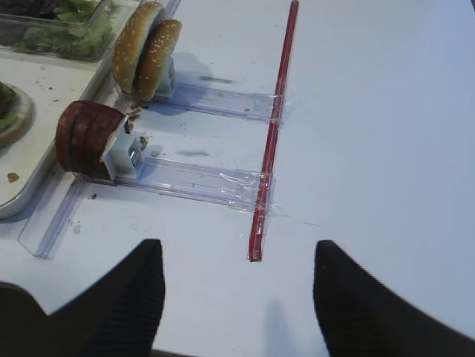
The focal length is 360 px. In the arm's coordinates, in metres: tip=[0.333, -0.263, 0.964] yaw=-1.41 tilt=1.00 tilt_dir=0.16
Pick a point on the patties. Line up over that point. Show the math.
Patties: at (85, 138)
Where the gripper would land: (237, 353)
Offset right in the image ≈ -0.122 m
Offset up in the image ≈ 0.146 m
Image right, in the arm's axes = (cos(yaw), sin(yaw)) = (cos(-1.41), sin(-1.41)) = (0.160, -0.987)
Image up, in the arm's axes = (-sin(yaw), cos(yaw)) = (0.987, 0.160)
Move = offset right × image right + offset up × image up = -0.122 × (0.160, -0.987) + 0.146 × (0.987, 0.160) = (0.125, 0.144) m
Goal = tip + move = (0.333, -0.263) + (0.125, 0.144) = (0.458, -0.119) m
Length of the move = √(0.125² + 0.144²) = 0.191 m
Already lined up (within 0.02 m)? 0.191 ≥ 0.02, so no
